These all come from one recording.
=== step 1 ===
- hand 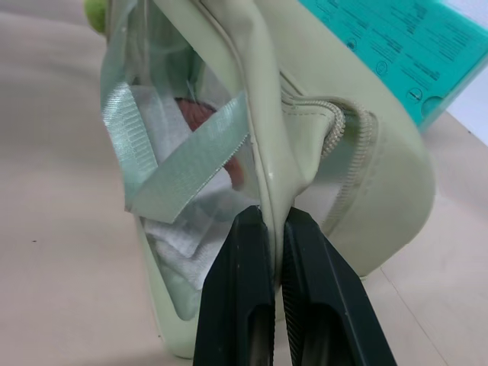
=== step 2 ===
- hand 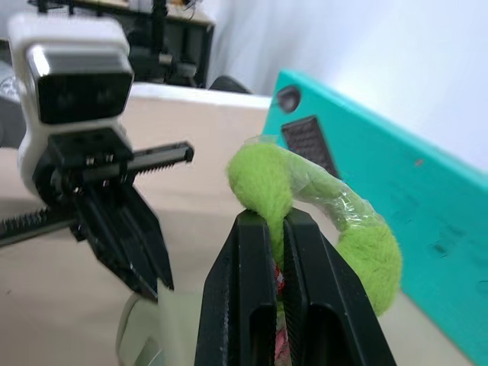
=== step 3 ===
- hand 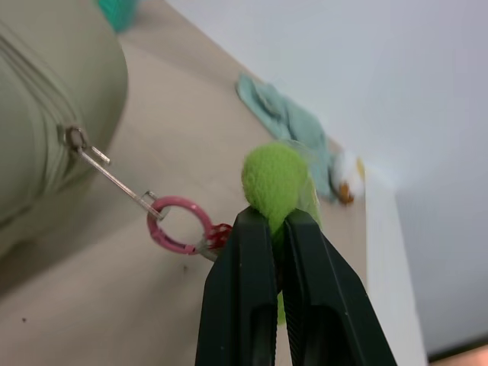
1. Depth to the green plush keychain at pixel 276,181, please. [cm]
8.6cm
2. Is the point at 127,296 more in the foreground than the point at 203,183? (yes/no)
yes
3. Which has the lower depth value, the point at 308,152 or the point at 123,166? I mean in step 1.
the point at 308,152
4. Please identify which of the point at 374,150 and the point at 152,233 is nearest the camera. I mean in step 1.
the point at 374,150
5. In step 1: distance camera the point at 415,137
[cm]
10.2cm
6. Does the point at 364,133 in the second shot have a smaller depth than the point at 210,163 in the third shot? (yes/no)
no
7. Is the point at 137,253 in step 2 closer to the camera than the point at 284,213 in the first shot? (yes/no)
no
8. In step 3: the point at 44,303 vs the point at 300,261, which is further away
the point at 44,303
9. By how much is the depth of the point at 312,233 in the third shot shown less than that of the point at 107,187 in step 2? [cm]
10.4cm
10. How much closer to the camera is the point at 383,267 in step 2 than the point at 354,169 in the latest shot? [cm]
36.4cm
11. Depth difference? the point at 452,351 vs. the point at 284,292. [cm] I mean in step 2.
22.1cm
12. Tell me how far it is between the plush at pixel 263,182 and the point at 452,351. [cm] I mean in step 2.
34.2cm
